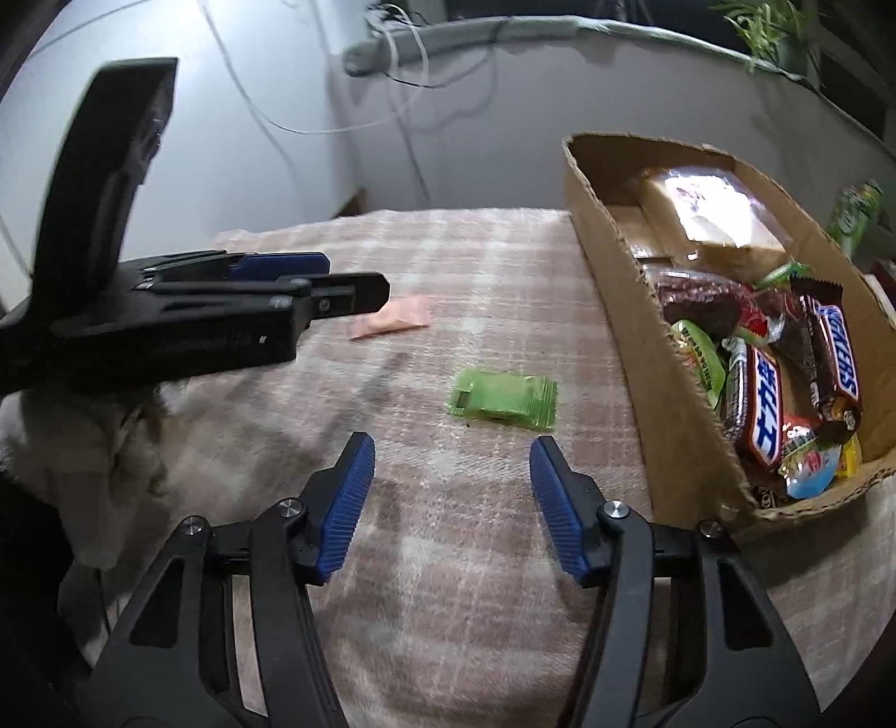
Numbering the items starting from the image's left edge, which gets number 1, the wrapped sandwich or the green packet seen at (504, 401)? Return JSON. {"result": "the green packet"}
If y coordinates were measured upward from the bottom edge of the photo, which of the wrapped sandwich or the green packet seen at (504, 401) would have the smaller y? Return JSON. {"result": "the green packet"}
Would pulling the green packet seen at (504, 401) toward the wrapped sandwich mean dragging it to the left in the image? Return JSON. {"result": "no"}
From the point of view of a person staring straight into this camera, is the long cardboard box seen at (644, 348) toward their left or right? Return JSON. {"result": "left"}
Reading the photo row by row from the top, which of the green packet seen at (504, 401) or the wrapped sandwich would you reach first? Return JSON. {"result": "the wrapped sandwich"}
